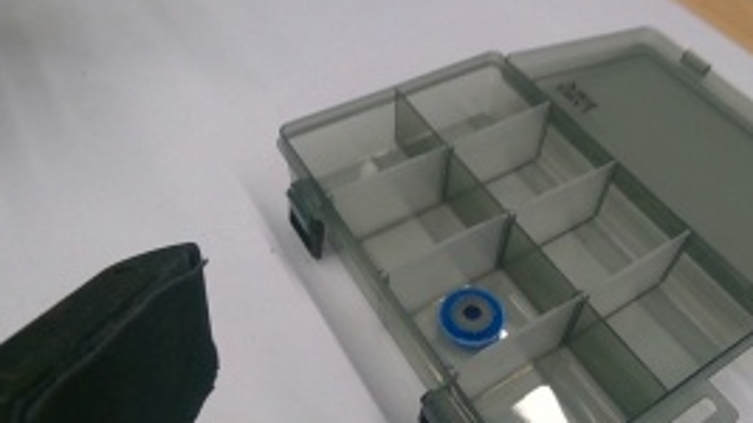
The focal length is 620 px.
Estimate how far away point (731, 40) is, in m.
0.46
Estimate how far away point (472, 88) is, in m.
0.34
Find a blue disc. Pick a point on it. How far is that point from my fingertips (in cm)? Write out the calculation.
Where the fingertips would meet: pixel (501, 258), depth ~ 11.2 cm
Blue disc: pixel (472, 311), depth ~ 27.5 cm
Ahead = object depth - fingertip depth = 27.5 - 11.2 = 16.3 cm
Right of the fingertips ~ 0.0 cm
Down from the fingertips ~ 3.3 cm
Straight-line distance = sqrt(ahead**2 + right**2 + down**2) = sqrt(16.3**2 + 0.0**2 + 3.3**2) = 16.6 cm
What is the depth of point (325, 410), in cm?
24.8
